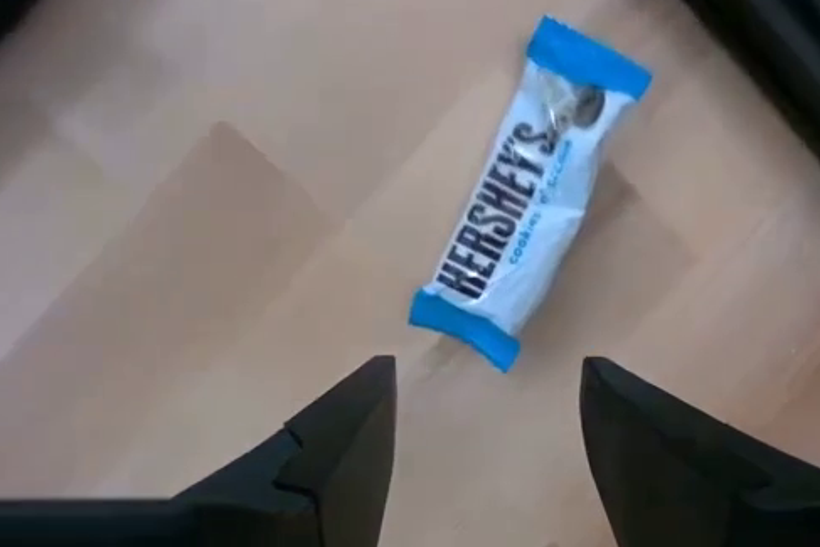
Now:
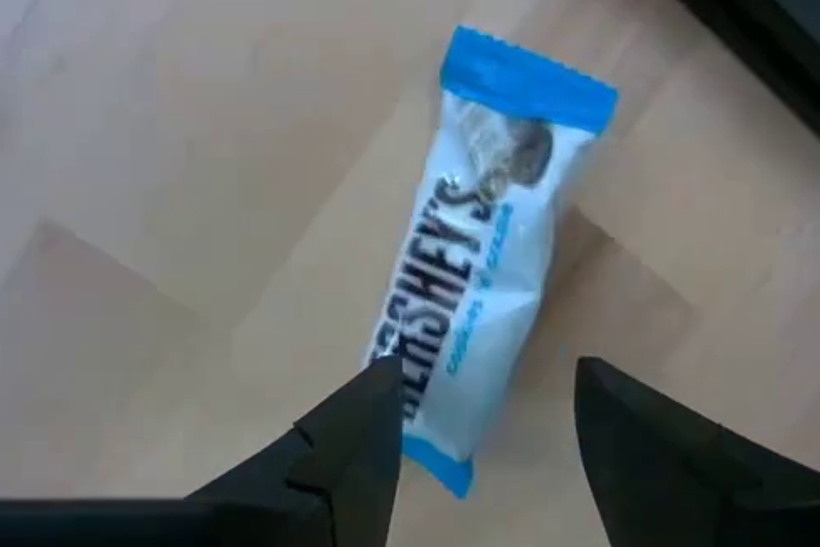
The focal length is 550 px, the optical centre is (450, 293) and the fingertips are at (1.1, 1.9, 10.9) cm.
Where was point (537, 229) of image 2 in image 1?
[589, 161]
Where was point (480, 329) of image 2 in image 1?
[538, 232]
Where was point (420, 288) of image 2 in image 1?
[494, 200]
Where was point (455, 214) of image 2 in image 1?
[527, 148]
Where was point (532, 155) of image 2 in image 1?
[589, 108]
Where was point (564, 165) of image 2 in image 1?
[611, 118]
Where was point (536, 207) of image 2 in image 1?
[589, 145]
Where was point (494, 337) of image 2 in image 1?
[549, 238]
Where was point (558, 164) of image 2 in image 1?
[607, 116]
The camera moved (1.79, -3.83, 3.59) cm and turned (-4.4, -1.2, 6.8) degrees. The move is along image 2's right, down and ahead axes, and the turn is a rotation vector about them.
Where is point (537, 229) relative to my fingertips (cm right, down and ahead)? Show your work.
Same point in image 1: (589, 161)
Lens distortion: small
With the camera's turn undone = (589, 161) rotated by (4.4, 1.2, -6.8) degrees = (585, 98)
Disparity in y = 98 - 229 = -131 px
Pixels from centre = 98 - 293 = -195 px
Depth = (focal length * move down - pixels from centre * move ahead) / disparity = (550 * (-3.83) - (-195) * 3.59) / (-131) = (-2106.5 - (-700.05)) / (-131) = -1406.45 / (-131) = 10.7 cm
Right of the camera = (x - centre x) * depth / focal length = (537 - 450) * 10.7 / 550 = 1.7 cm
Down from the camera = (y - centre y) * depth / focal length = (229 - 293) * 10.7 / 550 = -1.2 cm
Offset = (right, down, depth) - fingertips = (1.7, -1.2, 10.7) - (1.1, 1.9, 10.9) = (0.6, -3.1, -0.2) cm
If I closed now, would that point be between the fingertips? no
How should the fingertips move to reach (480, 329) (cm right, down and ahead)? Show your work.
Same point in image 1: (538, 232)
Lens distortion: small
With the camera's turn undone = (538, 232) rotated by (4.4, 1.2, -6.8) degrees = (540, 178)
Disparity in y = 178 - 329 = -151 px
Pixels from centre = 178 - 293 = -115 px
Depth = (focal length * move down - pixels from centre * move ahead) / disparity = (550 * (-3.83) - (-115) * 3.59) / (-151) = (-2106.5 - (-412.85)) / (-151) = -1693.65 / (-151) = 11.2 cm
Right of the camera = (x - centre x) * depth / focal length = (480 - 450) * 11.2 / 550 = 0.6 cm
Down from the camera = (y - centre y) * depth / focal length = (329 - 293) * 11.2 / 550 = 0.7 cm
Offset = (right, down, depth) - fingertips = (0.6, 0.7, 11.2) - (1.1, 1.9, 10.9) = (-0.5, -1.2, 0.3) cm
If I closed now, would that point be between the fingertips? maybe
